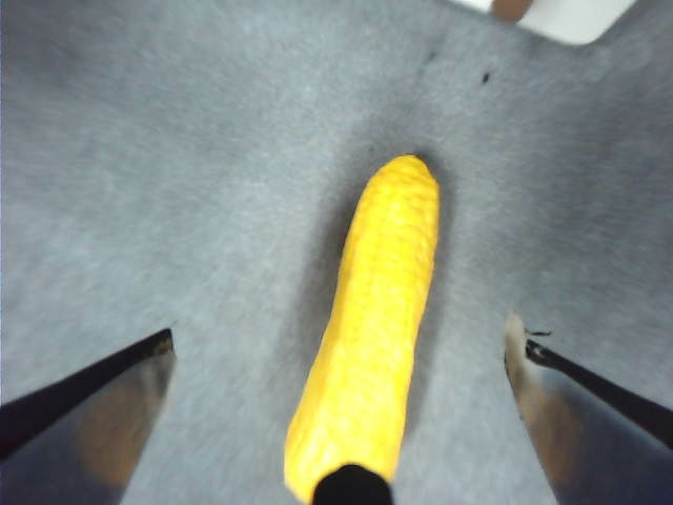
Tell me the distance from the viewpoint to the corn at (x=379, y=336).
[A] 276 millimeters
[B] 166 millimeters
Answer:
[B] 166 millimeters
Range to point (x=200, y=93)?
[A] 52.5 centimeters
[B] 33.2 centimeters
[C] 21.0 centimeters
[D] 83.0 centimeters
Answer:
[C] 21.0 centimeters
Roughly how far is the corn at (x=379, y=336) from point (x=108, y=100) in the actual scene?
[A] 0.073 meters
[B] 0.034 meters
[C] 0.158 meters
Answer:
[C] 0.158 meters
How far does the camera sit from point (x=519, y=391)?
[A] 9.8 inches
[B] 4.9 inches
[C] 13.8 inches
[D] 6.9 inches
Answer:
[B] 4.9 inches
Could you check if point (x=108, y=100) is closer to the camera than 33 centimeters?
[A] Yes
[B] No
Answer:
[A] Yes
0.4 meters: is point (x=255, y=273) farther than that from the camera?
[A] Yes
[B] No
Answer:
[B] No
